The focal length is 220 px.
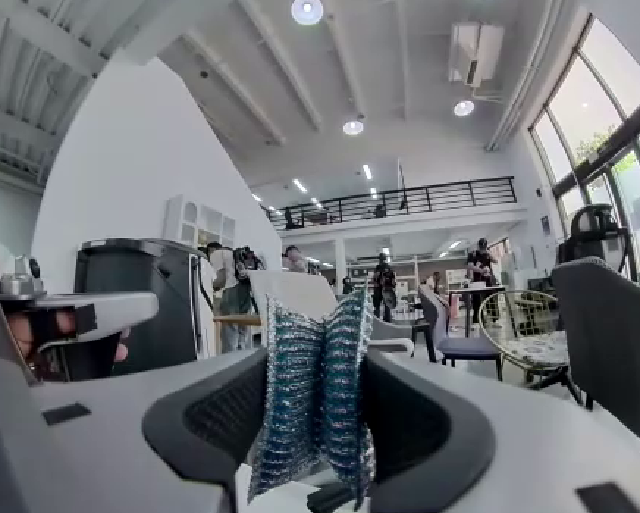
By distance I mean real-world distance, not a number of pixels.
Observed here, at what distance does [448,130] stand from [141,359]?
23.340 feet

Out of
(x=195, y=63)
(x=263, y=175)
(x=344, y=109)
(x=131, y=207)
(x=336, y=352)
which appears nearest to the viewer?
(x=336, y=352)

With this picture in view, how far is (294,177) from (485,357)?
6.473 meters

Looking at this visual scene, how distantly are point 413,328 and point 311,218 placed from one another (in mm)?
5894

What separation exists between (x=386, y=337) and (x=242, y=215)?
312.6 cm

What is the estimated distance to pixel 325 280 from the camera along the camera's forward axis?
3.534 ft

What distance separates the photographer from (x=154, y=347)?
2.644 feet

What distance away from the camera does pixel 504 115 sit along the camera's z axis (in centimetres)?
353.8

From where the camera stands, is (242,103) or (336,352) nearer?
(336,352)

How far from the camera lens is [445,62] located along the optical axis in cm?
347.4

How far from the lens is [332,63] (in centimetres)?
416.5

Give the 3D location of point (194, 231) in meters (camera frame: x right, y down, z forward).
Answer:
(-1.428, -0.273, 2.320)

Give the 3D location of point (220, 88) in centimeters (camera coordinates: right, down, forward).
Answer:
(-247.4, -412.1, 439.2)

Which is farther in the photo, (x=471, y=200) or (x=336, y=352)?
(x=471, y=200)

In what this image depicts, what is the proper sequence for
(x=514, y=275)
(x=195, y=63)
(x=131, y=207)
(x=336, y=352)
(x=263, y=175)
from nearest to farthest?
(x=336, y=352) < (x=131, y=207) < (x=195, y=63) < (x=514, y=275) < (x=263, y=175)

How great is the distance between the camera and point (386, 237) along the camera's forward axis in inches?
225.90

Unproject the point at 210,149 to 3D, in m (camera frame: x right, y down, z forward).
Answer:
(-1.594, -1.542, 2.823)

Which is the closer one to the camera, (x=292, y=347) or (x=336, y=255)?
(x=292, y=347)

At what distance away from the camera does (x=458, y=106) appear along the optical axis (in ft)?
12.560

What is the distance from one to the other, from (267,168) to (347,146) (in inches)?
102.54

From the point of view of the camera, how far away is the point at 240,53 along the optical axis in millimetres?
3705

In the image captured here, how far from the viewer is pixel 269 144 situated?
6.725 meters

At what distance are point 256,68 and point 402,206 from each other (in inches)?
199.63
